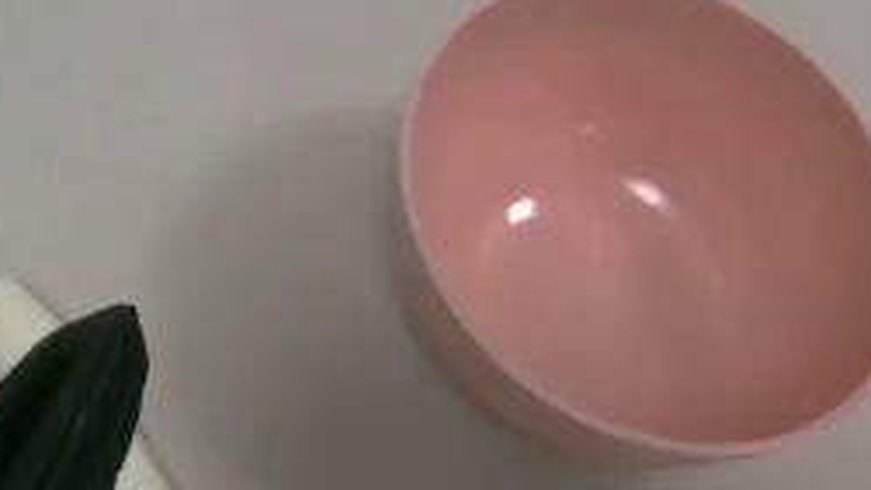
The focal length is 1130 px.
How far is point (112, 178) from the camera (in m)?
0.358
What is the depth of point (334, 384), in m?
0.352
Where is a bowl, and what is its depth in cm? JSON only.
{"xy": [650, 206], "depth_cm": 38.4}
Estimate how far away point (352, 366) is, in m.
0.356
